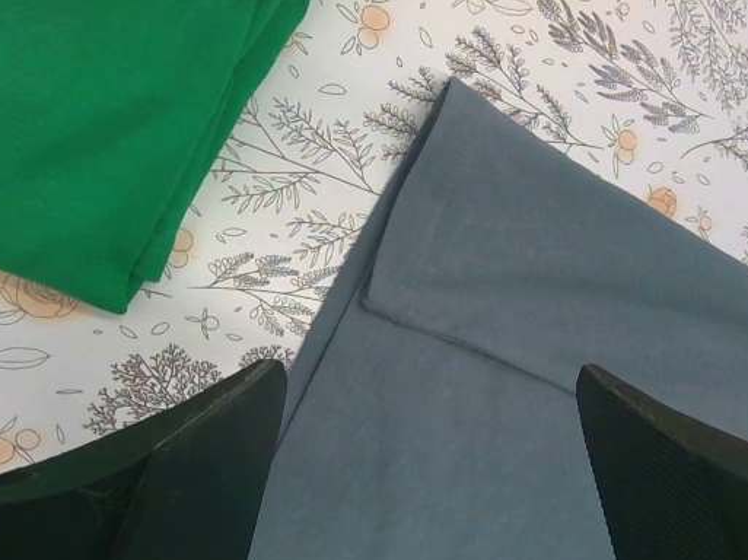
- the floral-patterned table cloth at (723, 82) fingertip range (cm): 26.6
